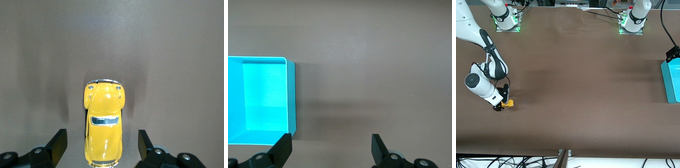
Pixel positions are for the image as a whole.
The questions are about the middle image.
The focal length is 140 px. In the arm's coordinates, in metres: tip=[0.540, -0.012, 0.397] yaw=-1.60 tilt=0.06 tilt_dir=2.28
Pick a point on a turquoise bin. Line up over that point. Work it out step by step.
Turquoise bin: pixel (290, 98)
Spot straight below the gripper: (342, 88)
Error right in the image ≈ -0.195 m
Error up in the image ≈ -0.027 m
Image right, in the arm's axes = (cos(yaw), sin(yaw)) = (cos(-1.60), sin(-1.60)) = (-0.029, -1.000)
Image up, in the arm's axes = (-sin(yaw), cos(yaw)) = (1.000, -0.029)
Move = error right * image right + error up * image up = -0.195 * (-0.029, -1.000) + (-0.027) * (1.000, -0.029) = (-0.021, 0.196) m
Target = tip + move = (0.540, -0.012) + (-0.021, 0.196) = (0.519, 0.184) m
Distance to move = sqrt((-0.021)^2 + 0.196^2) = 0.197 m
Lined up before moving (within 0.02 m)? 0.197 >= 0.02, so no
